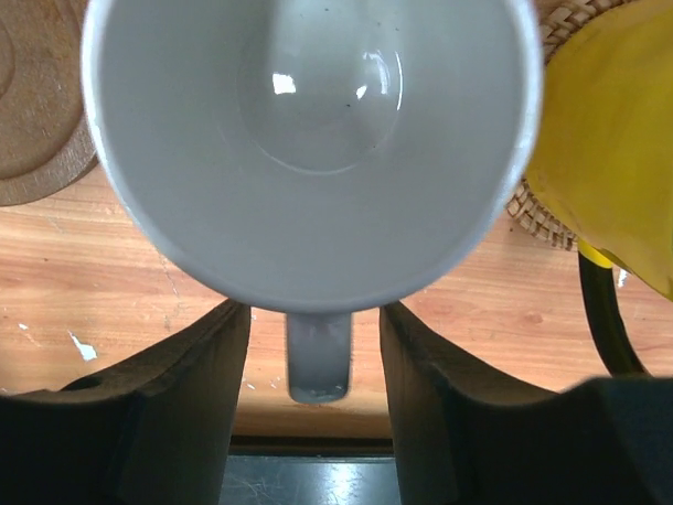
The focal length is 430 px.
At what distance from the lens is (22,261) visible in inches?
7.02

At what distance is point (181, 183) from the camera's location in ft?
0.306

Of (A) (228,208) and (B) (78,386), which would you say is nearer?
(B) (78,386)

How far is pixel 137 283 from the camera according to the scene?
0.608ft

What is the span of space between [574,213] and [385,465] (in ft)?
0.569

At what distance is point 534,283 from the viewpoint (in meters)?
0.197

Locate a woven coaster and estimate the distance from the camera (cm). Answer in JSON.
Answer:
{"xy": [537, 213], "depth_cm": 17.7}

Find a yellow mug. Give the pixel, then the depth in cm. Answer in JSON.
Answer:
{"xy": [611, 154], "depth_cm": 10.5}

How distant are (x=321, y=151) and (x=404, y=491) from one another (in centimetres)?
10.8

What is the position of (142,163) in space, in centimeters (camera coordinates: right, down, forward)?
(-3.8, -1.7, 8.2)

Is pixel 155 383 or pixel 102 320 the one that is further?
pixel 102 320

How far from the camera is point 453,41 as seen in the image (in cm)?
9.7

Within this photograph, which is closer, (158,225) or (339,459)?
(158,225)

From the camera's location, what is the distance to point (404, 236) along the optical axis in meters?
0.096

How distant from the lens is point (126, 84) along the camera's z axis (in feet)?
0.259

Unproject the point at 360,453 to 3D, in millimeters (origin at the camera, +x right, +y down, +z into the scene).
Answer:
(12, 98, 208)

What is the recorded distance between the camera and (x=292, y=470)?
23.4 centimetres

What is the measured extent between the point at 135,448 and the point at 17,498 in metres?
0.019

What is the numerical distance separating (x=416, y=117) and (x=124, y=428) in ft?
0.354

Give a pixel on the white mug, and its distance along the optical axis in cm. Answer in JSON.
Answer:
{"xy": [313, 132], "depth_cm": 15.0}
